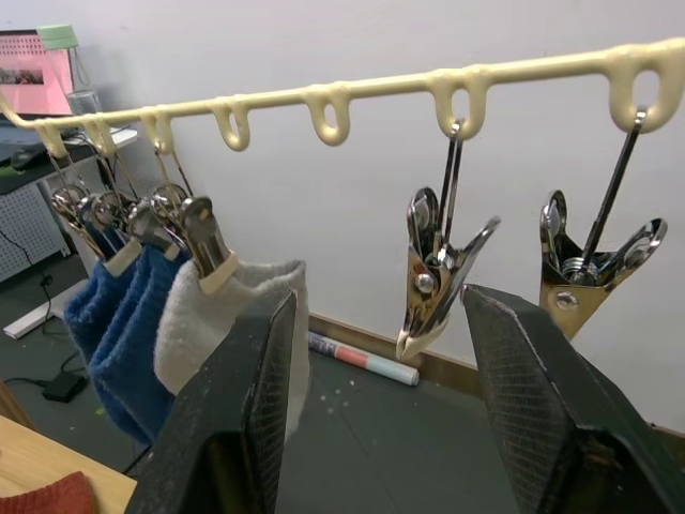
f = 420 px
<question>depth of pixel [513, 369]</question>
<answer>7.7 centimeters</answer>
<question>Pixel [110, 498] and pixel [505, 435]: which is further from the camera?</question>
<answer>pixel [110, 498]</answer>
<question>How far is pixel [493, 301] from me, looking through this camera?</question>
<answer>9.1 centimeters</answer>
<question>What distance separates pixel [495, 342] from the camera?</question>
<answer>8.7 centimeters</answer>
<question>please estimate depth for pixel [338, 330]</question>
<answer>120.3 centimeters</answer>
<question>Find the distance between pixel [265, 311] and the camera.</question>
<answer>8.4 centimeters</answer>
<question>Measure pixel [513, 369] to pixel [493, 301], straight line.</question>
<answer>1.8 centimeters</answer>
